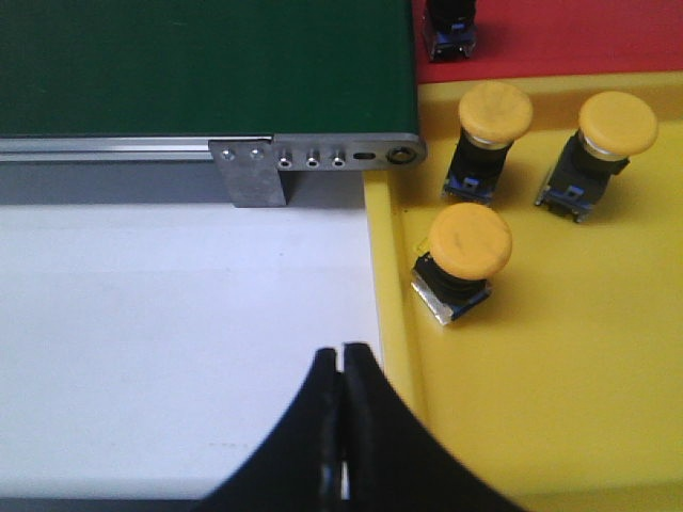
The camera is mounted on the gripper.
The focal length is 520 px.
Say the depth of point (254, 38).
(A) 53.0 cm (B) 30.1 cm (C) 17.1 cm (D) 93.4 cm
(B) 30.1 cm
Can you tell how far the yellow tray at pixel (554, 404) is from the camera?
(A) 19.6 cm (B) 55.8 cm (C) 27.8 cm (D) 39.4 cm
(C) 27.8 cm
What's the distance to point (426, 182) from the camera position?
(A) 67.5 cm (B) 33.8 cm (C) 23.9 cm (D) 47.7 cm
(B) 33.8 cm
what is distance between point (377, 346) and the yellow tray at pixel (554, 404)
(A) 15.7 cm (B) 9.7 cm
(B) 9.7 cm
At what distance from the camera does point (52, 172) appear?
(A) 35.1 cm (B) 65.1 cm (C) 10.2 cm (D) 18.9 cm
(A) 35.1 cm
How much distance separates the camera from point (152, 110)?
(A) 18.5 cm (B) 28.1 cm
(B) 28.1 cm
